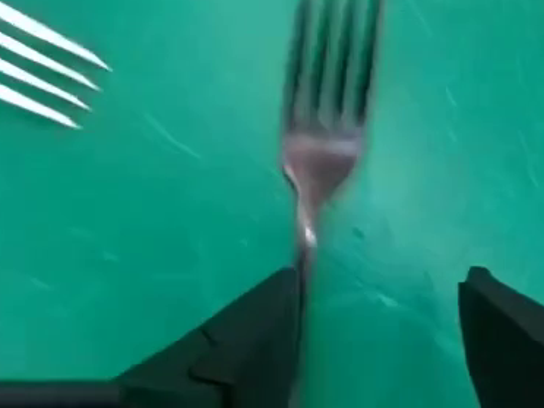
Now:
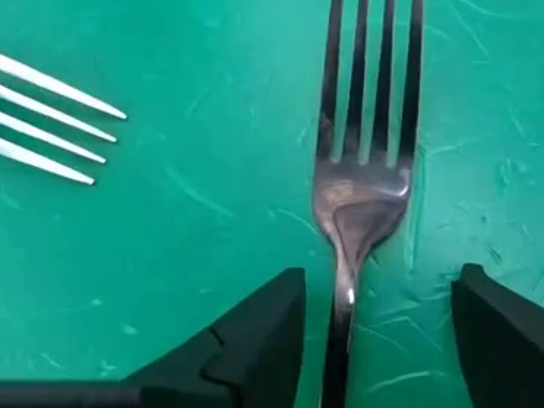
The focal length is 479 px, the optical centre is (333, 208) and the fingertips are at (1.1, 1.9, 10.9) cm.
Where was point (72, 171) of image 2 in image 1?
[57, 114]
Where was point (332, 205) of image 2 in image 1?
[296, 155]
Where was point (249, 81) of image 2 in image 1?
[224, 41]
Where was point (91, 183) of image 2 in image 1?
[75, 127]
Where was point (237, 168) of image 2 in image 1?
[207, 116]
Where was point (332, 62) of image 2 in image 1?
[301, 31]
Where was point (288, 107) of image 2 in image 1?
[253, 64]
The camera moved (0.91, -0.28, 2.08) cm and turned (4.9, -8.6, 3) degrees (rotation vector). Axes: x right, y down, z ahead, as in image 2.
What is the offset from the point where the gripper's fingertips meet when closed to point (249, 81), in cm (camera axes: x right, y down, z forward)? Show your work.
Match in image 1: (224, 41)
Lens distortion: small
Corrected for the turn = (224, 41) rotated by (-4.9, 8.6, -3) degrees = (292, 93)
Disparity in x = 292 - 249 = 43 px
Pixels from centre = 292 - 333 = -41 px
Depth = (focal length · move right - pixels from centre · move ahead) / disparity = (479 · 0.91 - (-41) · 2.08) / 43 = (435.89 - (-85.28)) / 43 = 521.17 / 43 = 12.1 cm
Right of the camera = (x - centre x) · depth / focal length = (249 - 333) · 12.1 / 479 = -2.1 cm
Down from the camera = (y - centre y) · depth / focal length = (81 - 208) · 12.1 / 479 = -3.2 cm
From the fingertips = (right, down, depth) - fingertips = (-2.1, -3.2, 12.1) - (1.1, 1.9, 10.9) = (-3.2, -5.1, 1.2) cm
Between the fingers? no
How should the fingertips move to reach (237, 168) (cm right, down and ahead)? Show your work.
Match in image 1: (207, 116)
Lens distortion: small
Corrected for the turn = (207, 116) rotated by (-4.9, 8.6, -3) degrees = (279, 164)
Disparity in x = 279 - 237 = 42 px
Pixels from centre = 279 - 333 = -54 px
Depth = (focal length · move right - pixels from centre · move ahead) / disparity = (479 · 0.91 - (-54) · 2.08) / 42 = (435.89 - (-112.32)) / 42 = 548.21 / 42 = 13.1 cm
Right of the camera = (x - centre x) · depth / focal length = (237 - 333) · 13.1 / 479 = -2.6 cm
Down from the camera = (y - centre y) · depth / focal length = (168 - 208) · 13.1 / 479 = -1.1 cm
From the fingertips = (right, down, depth) - fingertips = (-2.6, -1.1, 13.1) - (1.1, 1.9, 10.9) = (-3.7, -3.0, 2.2) cm
Between the fingers? no
